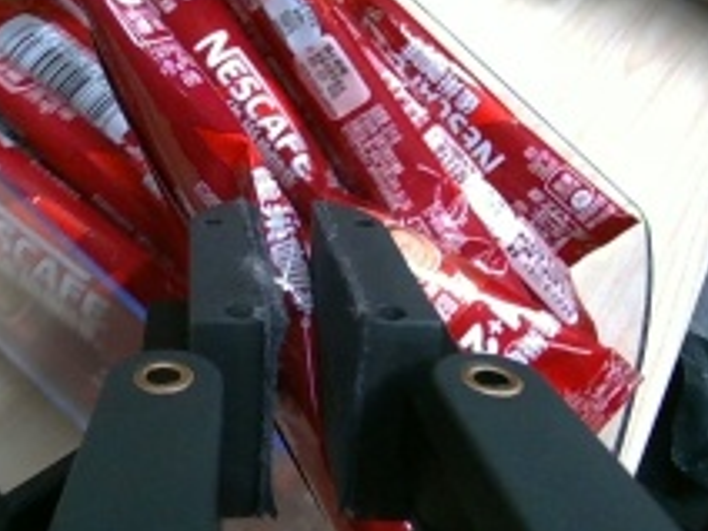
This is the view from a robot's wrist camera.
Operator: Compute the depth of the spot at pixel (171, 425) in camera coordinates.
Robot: 63 mm.
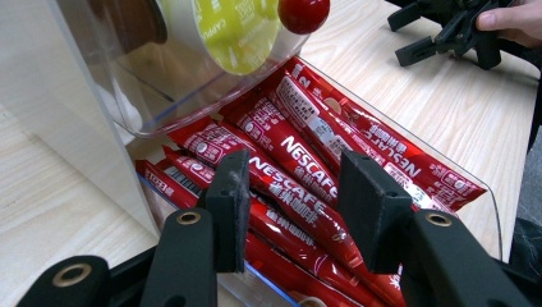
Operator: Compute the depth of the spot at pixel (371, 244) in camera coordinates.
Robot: 76 mm.
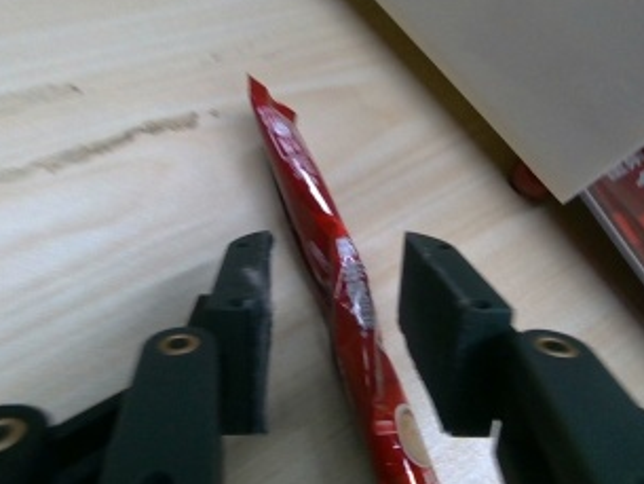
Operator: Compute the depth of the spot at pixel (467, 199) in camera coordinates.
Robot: 158 mm.
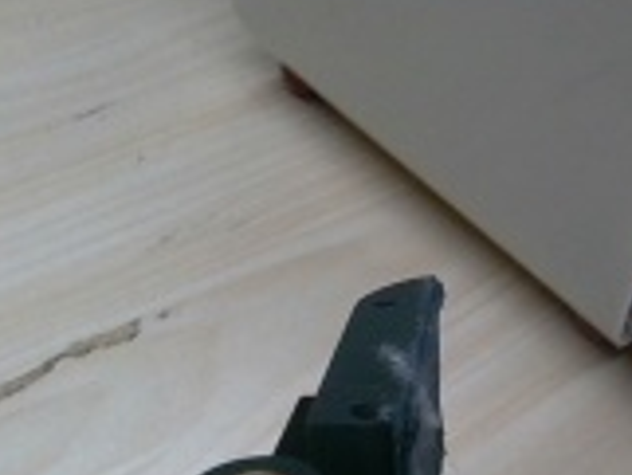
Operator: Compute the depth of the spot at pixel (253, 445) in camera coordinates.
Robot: 197 mm.
